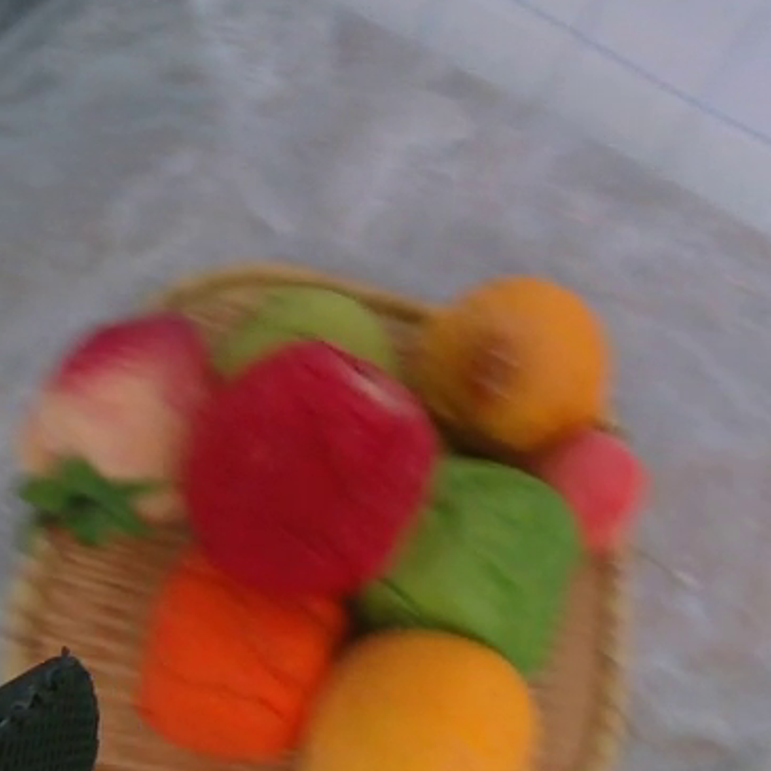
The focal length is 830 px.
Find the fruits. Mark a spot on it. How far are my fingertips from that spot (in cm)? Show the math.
Where the fingertips would meet: pixel (477, 698), depth: about 9.6 cm
Fruits: pixel (303, 460), depth: about 19.4 cm
Forward = object depth - fingertip depth = 19.4 - 9.6 = 9.8 cm
Right of the fingertips: about -3.9 cm
Down from the fingertips: about -2.2 cm
Distance = sqrt(forward^2 + right^2 + down^2) = sqrt(9.8^2 + (-3.9)^2 + (-2.2)^2) = 10.8 cm
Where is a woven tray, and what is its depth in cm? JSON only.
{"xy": [585, 750], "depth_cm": 27.5}
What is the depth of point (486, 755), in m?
0.209
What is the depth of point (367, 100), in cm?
40.6
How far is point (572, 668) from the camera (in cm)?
29.0
